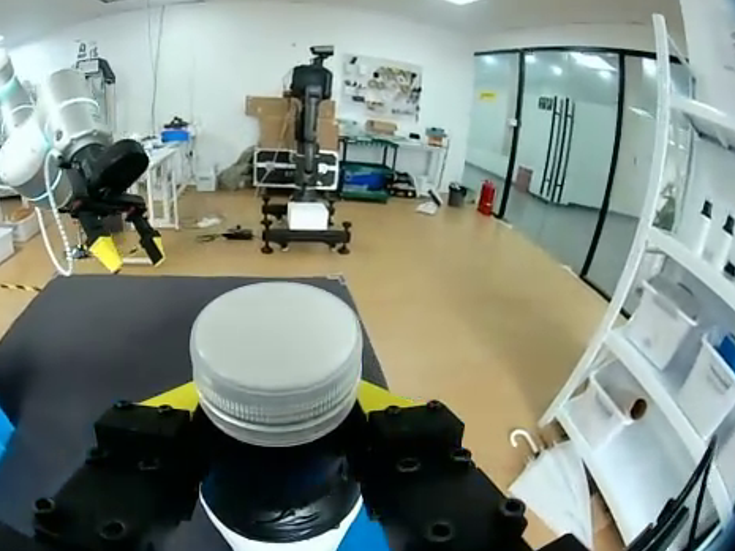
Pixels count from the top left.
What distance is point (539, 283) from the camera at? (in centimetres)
Roughly 272 cm from the viewpoint.
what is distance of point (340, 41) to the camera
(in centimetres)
That's 350 cm.
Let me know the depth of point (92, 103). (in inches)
About 13 in from the camera.
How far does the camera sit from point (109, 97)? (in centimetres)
The depth is 278 cm.
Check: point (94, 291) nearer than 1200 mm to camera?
Yep.
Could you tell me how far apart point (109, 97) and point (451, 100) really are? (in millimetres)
That's roughly 4678 mm.
